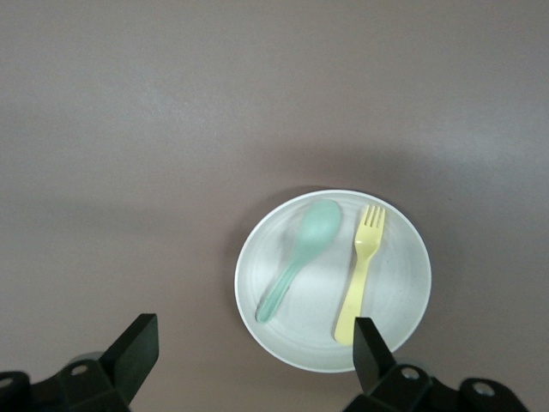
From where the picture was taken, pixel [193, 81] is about 0.321 m away.
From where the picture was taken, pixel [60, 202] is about 0.345 m away.
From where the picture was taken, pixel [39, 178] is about 0.340 m away.
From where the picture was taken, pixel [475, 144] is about 0.332 m away.
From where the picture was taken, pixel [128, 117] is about 0.327 m away.
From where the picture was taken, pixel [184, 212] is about 0.347 m away.
